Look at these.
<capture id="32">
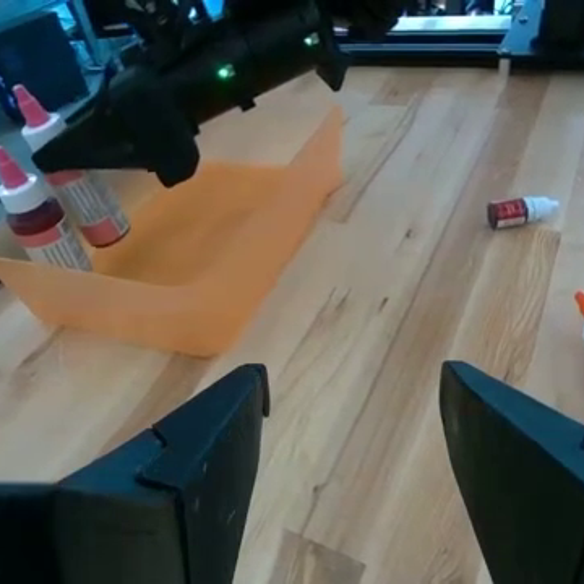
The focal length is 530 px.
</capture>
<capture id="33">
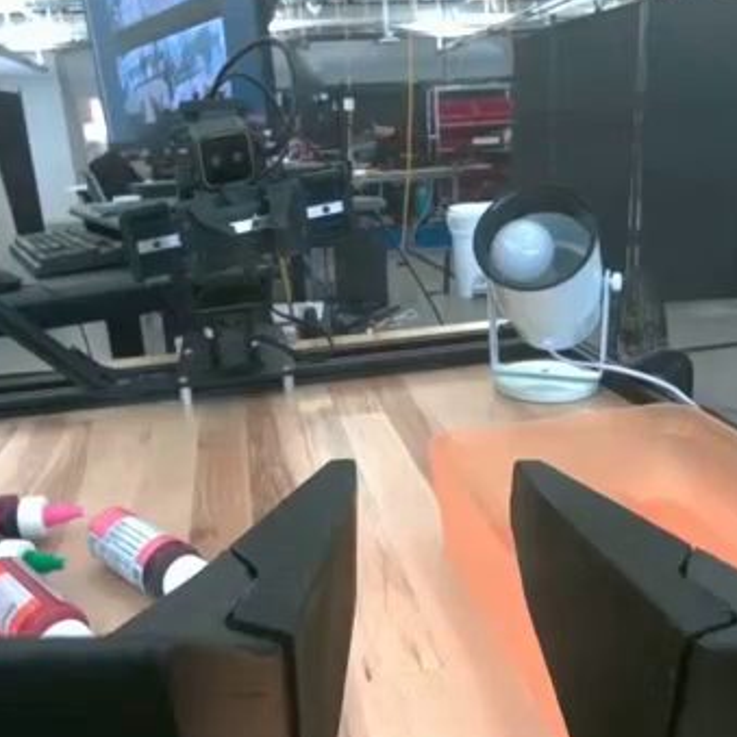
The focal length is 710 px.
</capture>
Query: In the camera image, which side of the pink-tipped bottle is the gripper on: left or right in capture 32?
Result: right
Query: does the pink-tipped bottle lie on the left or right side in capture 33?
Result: left
